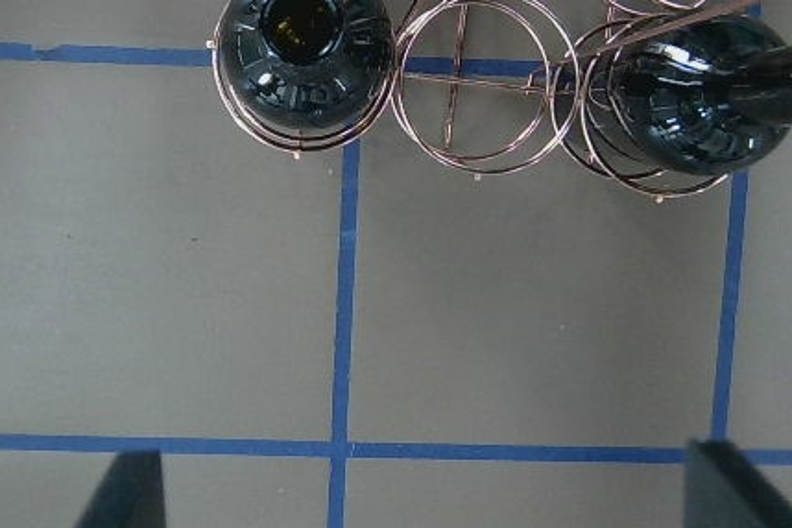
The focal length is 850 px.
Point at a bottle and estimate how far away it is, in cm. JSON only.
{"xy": [303, 37], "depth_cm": 25.4}
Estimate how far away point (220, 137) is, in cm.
50.9
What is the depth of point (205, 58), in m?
0.50
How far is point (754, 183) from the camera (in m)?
0.52
